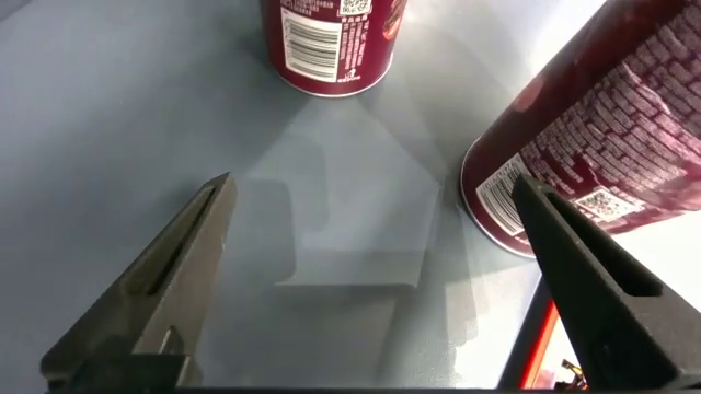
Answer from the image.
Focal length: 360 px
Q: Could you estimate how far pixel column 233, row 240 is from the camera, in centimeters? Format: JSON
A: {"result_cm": 15.0}
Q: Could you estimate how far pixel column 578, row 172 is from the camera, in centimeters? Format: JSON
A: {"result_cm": 10.3}
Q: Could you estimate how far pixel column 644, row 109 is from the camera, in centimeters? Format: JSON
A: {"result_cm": 8.1}
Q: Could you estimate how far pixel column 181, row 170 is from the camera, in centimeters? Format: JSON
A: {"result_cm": 16.0}
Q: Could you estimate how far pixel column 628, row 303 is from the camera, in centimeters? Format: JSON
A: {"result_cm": 7.5}
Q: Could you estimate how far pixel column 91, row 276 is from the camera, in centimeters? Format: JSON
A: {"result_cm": 14.0}
